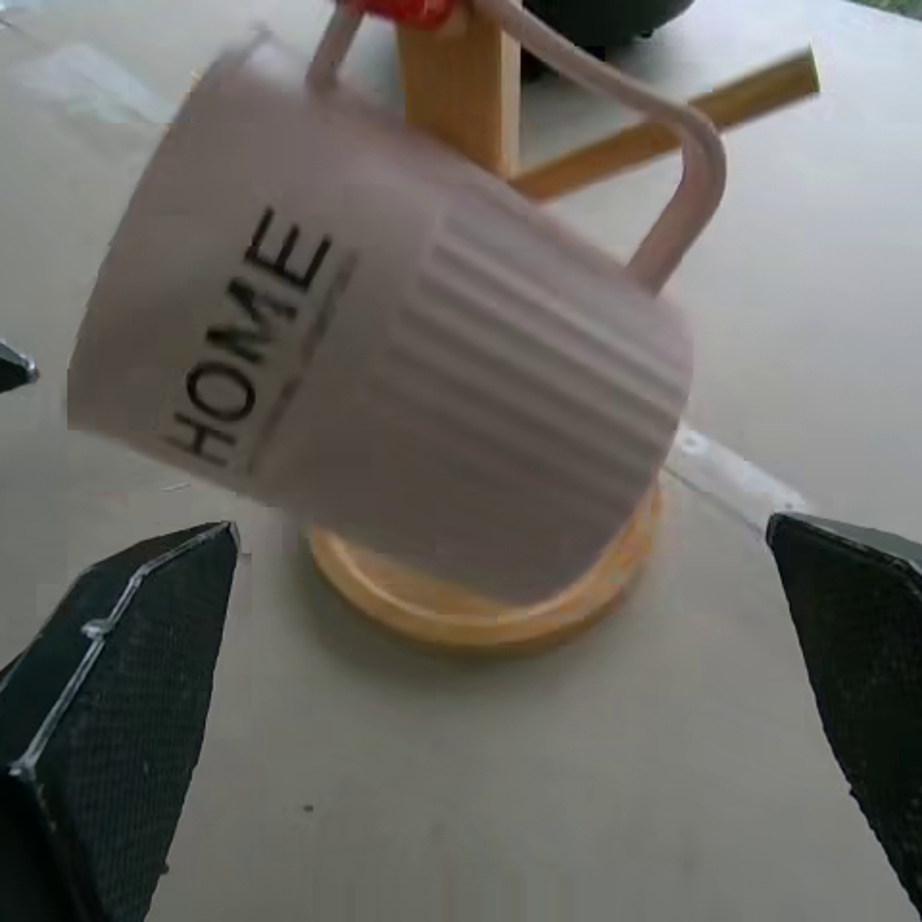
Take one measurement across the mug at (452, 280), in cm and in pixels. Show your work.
Physical span ~ 10.4 cm
Opposite edges: (154, 158), (691, 378)
Span in pixels = sqrt((691 - 154)**2 + (378 - 158)**2) = 580 px
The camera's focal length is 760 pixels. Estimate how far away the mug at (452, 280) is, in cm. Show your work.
Depth = focal length * physical span / span in pixels = 760 * 10.4 / 580 = 13.6 cm
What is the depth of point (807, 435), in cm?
26.1
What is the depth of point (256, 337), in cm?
12.1
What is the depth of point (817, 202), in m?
0.344
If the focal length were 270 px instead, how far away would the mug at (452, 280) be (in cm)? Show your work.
Depth = focal length * physical span / span in pixels = 270 * 10.4 / 580 = 4.8 cm
